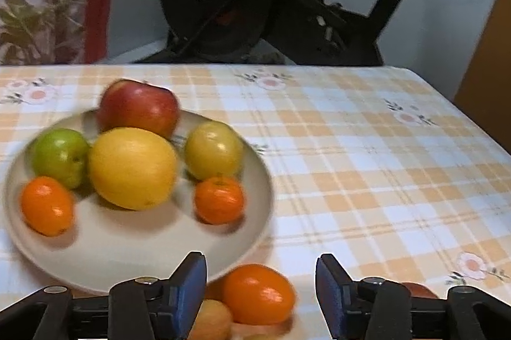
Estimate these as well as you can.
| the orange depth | 0.226 m |
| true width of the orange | 0.043 m |
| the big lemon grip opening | 0.063 m |
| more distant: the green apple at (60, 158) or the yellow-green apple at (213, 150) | the yellow-green apple |
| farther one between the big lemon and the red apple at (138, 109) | the red apple |
